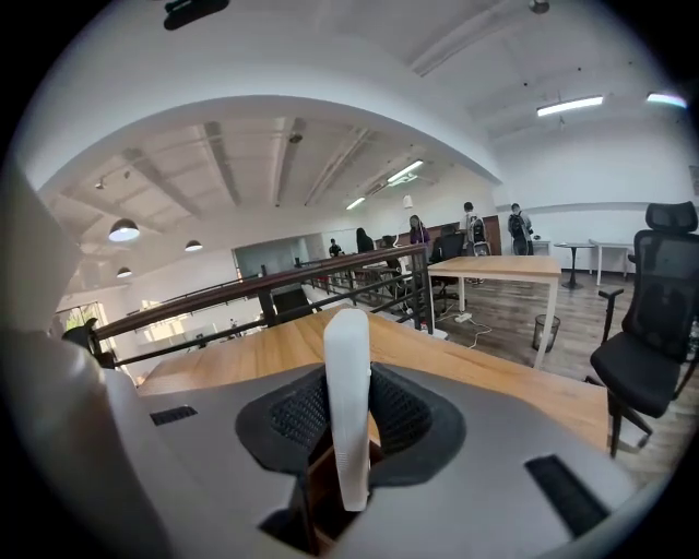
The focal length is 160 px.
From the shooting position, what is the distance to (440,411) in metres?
0.067

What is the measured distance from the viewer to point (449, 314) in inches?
91.75

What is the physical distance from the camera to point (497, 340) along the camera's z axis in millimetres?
1446

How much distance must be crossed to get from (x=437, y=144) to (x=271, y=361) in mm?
2777

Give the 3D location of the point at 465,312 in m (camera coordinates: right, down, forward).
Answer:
(1.759, 0.512, 2.247)

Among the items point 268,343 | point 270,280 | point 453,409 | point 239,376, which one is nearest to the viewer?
point 453,409

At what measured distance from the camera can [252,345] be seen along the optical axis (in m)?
0.647

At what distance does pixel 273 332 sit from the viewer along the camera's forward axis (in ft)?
2.473

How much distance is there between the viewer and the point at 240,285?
819mm

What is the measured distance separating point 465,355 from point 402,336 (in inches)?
8.56

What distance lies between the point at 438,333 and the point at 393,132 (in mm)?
2384

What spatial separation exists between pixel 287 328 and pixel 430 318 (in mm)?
1531

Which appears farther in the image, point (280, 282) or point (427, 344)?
point (280, 282)

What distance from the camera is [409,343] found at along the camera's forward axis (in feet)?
1.631

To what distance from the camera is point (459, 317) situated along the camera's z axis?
7.090 ft

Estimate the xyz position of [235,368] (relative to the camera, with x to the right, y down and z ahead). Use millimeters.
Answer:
(-434, 328, 492)

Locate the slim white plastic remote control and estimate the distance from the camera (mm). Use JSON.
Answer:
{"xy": [347, 405], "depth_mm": 99}

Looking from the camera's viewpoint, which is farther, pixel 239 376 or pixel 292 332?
pixel 292 332
